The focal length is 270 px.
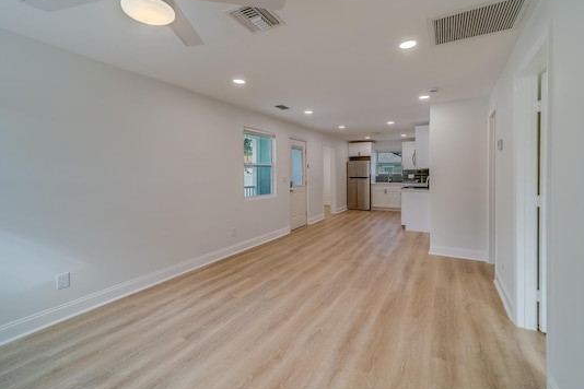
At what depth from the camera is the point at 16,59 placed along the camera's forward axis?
211 centimetres

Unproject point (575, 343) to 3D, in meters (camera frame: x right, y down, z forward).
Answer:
(1.29, 0.67, 1.23)

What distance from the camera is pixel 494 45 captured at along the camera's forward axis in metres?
2.16

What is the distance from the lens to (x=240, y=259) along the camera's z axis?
13.4ft

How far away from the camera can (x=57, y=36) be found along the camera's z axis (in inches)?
83.6

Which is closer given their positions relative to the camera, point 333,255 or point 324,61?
point 324,61

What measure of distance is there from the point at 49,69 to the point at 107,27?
0.77 m

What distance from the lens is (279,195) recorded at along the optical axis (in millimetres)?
5458

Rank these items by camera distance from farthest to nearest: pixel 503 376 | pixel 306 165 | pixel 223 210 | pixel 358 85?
pixel 306 165
pixel 223 210
pixel 358 85
pixel 503 376

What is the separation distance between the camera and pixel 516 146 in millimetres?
2114

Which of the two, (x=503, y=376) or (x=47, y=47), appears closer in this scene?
(x=503, y=376)

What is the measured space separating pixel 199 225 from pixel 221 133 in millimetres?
1412

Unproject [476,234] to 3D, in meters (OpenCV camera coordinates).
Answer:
(2.72, 0.58, 3.92)

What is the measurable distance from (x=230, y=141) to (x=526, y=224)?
3.73 metres

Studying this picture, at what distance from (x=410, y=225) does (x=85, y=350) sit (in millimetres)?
5667

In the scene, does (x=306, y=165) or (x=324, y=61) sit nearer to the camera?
(x=324, y=61)

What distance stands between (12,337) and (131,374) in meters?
1.22

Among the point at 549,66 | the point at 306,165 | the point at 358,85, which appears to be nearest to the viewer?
the point at 549,66

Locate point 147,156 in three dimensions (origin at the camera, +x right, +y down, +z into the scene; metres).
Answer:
(-1.64, -0.44, 3.05)

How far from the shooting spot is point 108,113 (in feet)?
8.82

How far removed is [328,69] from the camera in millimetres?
2691

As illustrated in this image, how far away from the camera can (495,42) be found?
6.91ft

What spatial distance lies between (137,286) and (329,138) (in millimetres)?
6156
